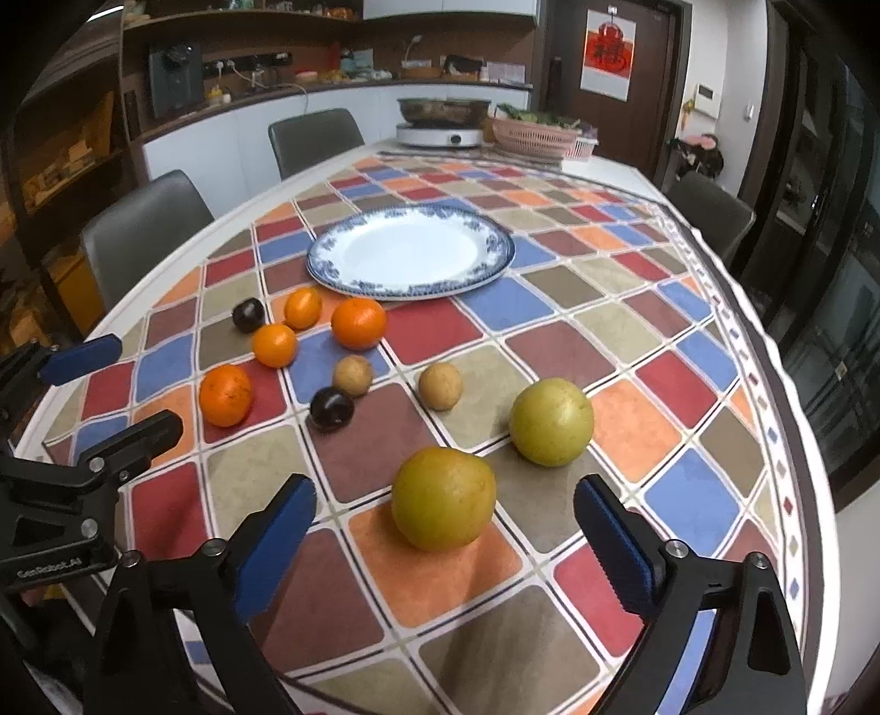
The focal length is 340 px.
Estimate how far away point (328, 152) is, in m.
0.828
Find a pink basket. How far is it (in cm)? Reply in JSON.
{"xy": [523, 137], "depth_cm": 63.6}
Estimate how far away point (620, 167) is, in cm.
86.5
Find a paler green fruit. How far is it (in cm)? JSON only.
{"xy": [551, 416], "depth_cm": 16.4}
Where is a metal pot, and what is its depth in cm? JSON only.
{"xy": [423, 113], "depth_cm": 67.4}
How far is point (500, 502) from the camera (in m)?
0.171
